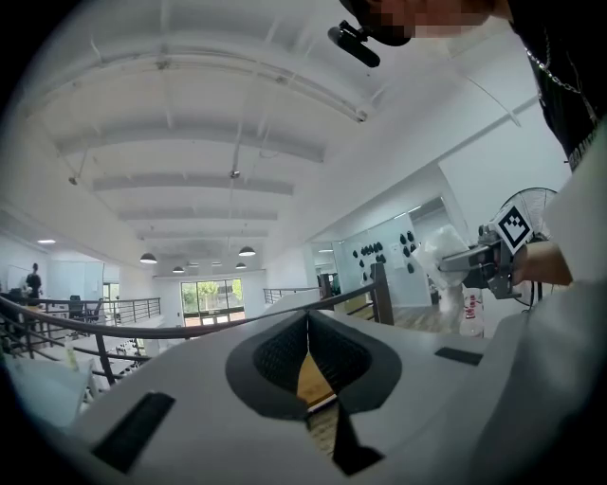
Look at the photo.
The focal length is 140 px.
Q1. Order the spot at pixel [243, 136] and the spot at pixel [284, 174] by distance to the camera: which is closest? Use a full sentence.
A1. When the spot at pixel [243, 136] and the spot at pixel [284, 174] are compared by distance to the camera, the closer is the spot at pixel [243, 136].

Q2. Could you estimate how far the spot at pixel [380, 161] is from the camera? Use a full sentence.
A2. Relative to the camera, the spot at pixel [380, 161] sits at a depth of 5.6 feet.

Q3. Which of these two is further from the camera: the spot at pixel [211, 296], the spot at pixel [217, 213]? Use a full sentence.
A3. Ranking the spot at pixel [211, 296] and the spot at pixel [217, 213] by depth, the farther comes out as the spot at pixel [211, 296].

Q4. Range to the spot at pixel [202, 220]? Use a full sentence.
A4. Relative to the camera, the spot at pixel [202, 220] sits at a depth of 13.1 feet.

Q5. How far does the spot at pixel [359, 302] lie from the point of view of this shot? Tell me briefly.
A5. The spot at pixel [359, 302] sits 12.3 feet from the camera.

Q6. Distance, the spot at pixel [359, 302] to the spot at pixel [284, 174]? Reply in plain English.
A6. Straight-line distance, the spot at pixel [359, 302] to the spot at pixel [284, 174]: 13.1 feet.

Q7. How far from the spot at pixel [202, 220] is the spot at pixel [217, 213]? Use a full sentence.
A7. From the spot at pixel [217, 213] to the spot at pixel [202, 220] it is 1.8 feet.

